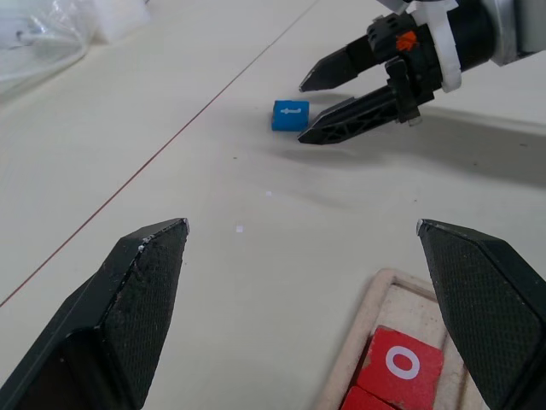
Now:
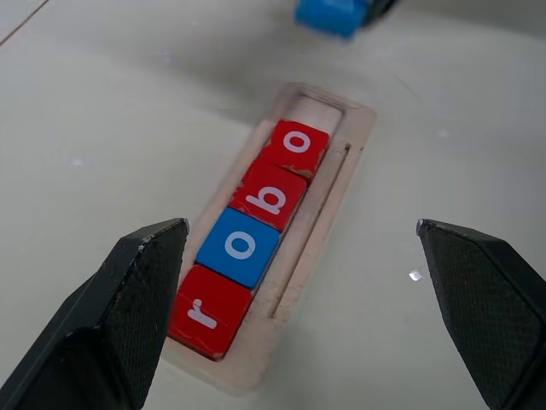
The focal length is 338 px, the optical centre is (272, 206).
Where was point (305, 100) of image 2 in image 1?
[398, 292]
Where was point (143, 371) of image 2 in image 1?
on the gripper
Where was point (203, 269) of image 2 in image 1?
out of view
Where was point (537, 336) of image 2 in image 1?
on the gripper
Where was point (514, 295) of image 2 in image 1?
on the gripper
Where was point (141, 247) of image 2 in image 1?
on the gripper
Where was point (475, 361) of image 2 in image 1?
on the gripper
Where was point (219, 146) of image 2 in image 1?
[302, 354]
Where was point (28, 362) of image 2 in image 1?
on the gripper
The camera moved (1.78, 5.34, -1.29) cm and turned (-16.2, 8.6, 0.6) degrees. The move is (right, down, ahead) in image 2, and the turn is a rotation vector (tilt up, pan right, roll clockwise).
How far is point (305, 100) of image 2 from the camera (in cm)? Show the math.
Same point in image 1: (398, 292)
Lens distortion: small
Without the rotation = (398, 292) rotated by (16.2, -8.6, -0.6) degrees = (340, 192)
Parallax in y = 192 - 100 = 92 px
Pixels from centre = 192 - 206 = -14 px
Depth = (focal length * move down - pixels from centre * move ahead) / parallax = (338 * 5.34 - (-14) * (-1.29)) / 92 = (1804.92 - 18.06) / 92 = 1786.86 / 92 = 19.4 cm
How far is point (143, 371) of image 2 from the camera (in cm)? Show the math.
Same point in image 1: it moves with the camera, so can't triangulate
Estimated depth: about 7.0 cm
